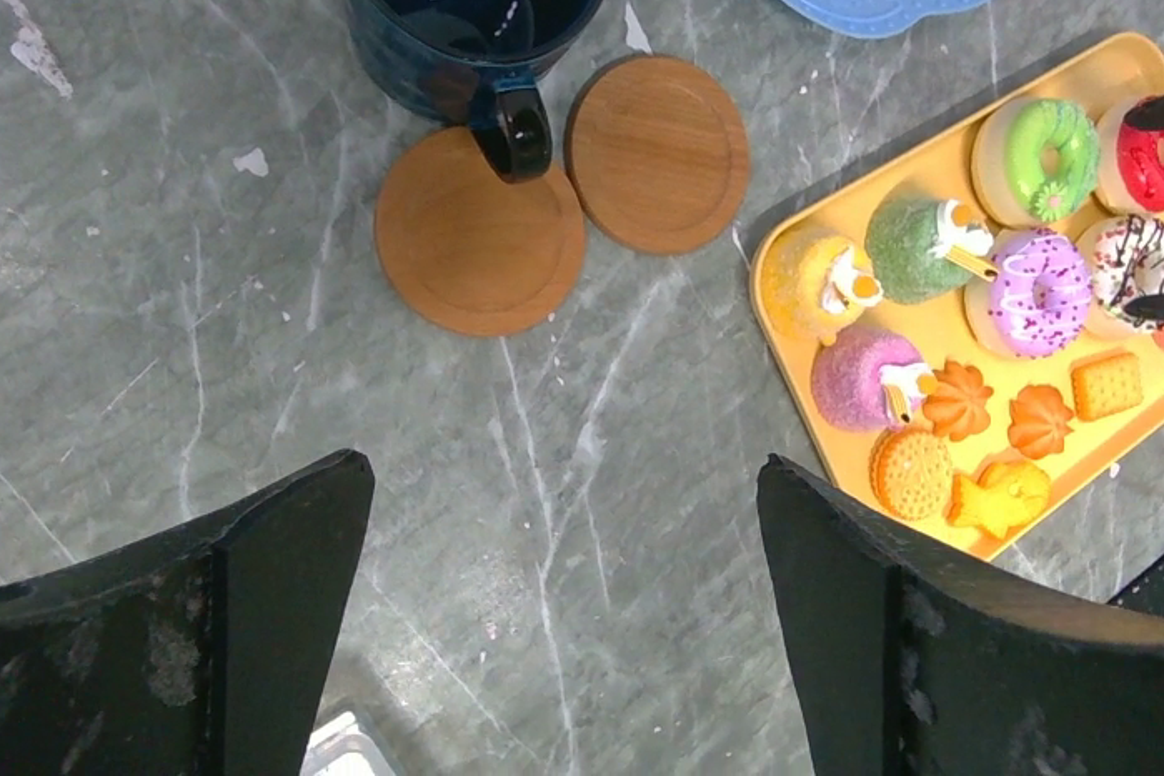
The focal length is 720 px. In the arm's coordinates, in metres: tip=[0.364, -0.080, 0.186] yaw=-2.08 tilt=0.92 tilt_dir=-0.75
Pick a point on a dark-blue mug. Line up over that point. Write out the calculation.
Dark-blue mug: at (470, 75)
Spot straight below the gripper: (459, 417)
Error right in the picture ≈ -0.008 m
Error up in the picture ≈ 0.118 m
Picture right, in the arm's axes = (cos(yaw), sin(yaw)) = (cos(-2.08), sin(-2.08)) = (-0.487, -0.873)
Picture up, in the arm's axes = (-sin(yaw), cos(yaw)) = (0.873, -0.487)
Move = error right × picture right + error up × picture up = -0.008 × (-0.487, -0.873) + 0.118 × (0.873, -0.487) = (0.107, -0.050) m
Goal = tip + move = (0.364, -0.080) + (0.107, -0.050) = (0.471, -0.130) m
Length of the move = √(0.107² + (-0.050)²) = 0.118 m
Lined up to begin with (within 0.02 m)? 0.118 ≥ 0.02, so no
